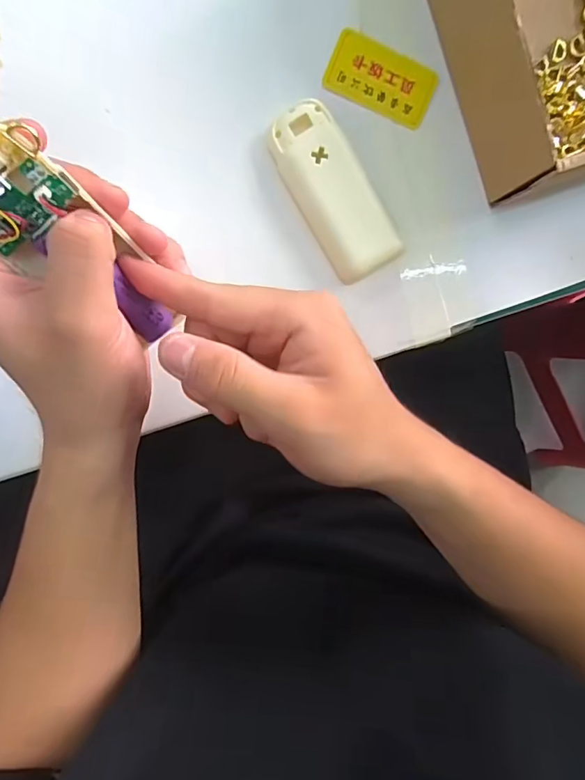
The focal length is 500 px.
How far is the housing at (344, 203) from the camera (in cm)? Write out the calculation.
Endpoints: (287, 110), (374, 271)
True size ~ 11.2 cm
Apparent size = sqrt((374 - 287)**2 + (271 - 110)**2) = 183 px
Distance from the camera = focal length * true size / apparent size = 500 * 11.2 / 183 = 30.6 cm
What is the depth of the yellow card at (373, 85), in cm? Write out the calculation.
Endpoints: (331, 55), (430, 102)
True size ~ 6.7 cm
Apparent size = sqrt((430 - 331)**2 + (102 - 55)**2) = 110 px
Distance from the camera = focal length * true size / apparent size = 500 * 6.7 / 110 = 30.5 cm
